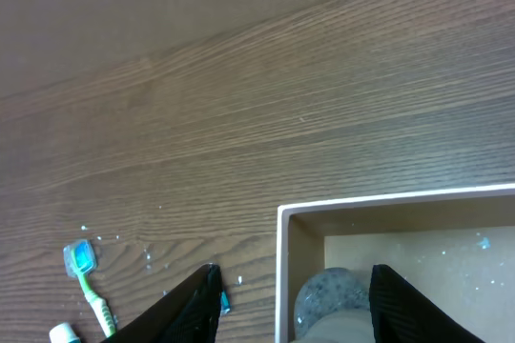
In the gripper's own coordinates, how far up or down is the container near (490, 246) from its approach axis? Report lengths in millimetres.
Down by 68mm.
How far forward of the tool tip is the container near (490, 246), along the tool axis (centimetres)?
10.4cm.
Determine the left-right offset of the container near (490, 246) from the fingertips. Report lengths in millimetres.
Right by 141mm.
